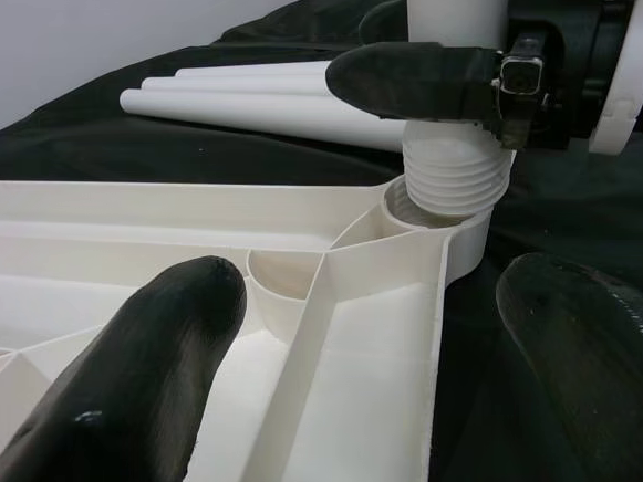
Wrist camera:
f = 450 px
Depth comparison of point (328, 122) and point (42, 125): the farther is point (42, 125).
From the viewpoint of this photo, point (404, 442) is 16 cm away.
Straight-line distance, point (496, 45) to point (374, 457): 15 cm.
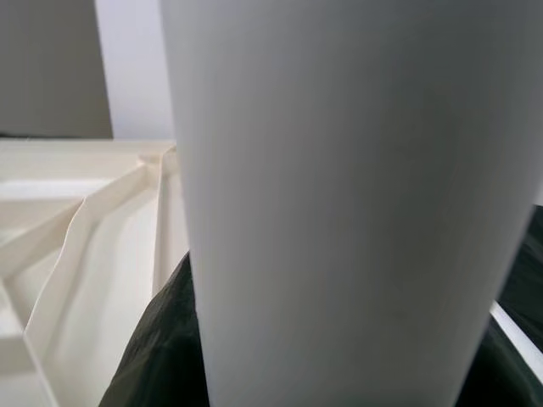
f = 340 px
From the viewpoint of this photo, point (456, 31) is 4 cm away.
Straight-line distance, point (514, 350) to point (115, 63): 53 cm.
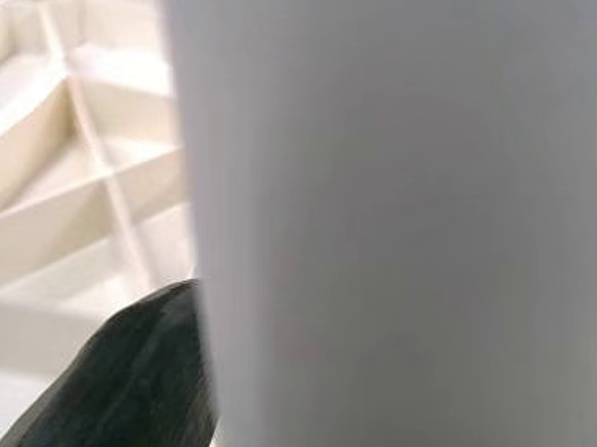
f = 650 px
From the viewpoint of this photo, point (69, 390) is 7 cm away.
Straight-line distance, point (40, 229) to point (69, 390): 23 cm.
